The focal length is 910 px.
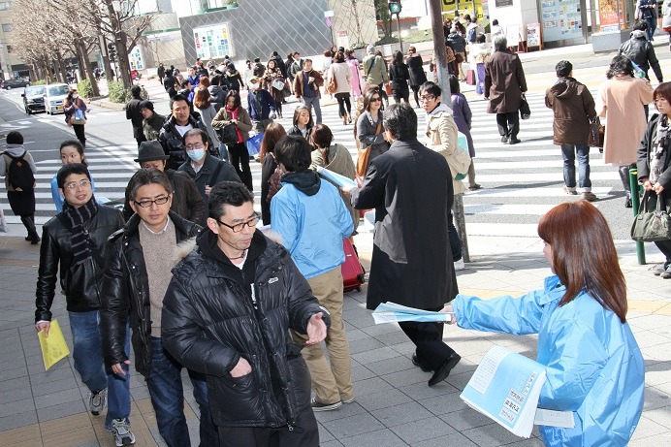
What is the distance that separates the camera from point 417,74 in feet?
71.3

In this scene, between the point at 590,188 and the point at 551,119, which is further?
the point at 551,119

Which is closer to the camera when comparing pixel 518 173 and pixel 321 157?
pixel 321 157

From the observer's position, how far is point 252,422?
3.88 m

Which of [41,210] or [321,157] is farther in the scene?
[41,210]

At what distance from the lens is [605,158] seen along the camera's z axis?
34.9 feet

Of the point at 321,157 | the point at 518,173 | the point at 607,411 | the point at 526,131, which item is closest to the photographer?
the point at 607,411

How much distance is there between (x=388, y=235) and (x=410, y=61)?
16.1 meters

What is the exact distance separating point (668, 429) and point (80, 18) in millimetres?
40968

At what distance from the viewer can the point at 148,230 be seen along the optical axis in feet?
16.3

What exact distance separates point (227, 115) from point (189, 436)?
931 cm

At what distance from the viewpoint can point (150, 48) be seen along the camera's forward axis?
7344cm

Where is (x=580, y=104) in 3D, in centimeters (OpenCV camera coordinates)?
(305, -148, 1127)

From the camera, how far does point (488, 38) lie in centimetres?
3566

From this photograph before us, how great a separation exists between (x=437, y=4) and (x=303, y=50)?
46120 mm

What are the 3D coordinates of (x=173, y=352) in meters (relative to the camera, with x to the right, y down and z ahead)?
(-0.70, 0.56, 3.92)

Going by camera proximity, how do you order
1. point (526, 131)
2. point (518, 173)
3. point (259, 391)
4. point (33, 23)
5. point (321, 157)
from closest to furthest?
point (259, 391), point (321, 157), point (518, 173), point (526, 131), point (33, 23)

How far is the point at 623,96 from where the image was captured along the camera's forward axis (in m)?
10.4

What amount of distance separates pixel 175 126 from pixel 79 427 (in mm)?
4737

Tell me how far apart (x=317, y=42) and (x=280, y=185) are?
1867 inches

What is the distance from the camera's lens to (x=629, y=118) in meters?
10.4

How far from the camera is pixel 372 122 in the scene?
9.40 m

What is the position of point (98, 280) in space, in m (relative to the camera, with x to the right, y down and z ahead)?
(-1.53, 0.37, 5.84)
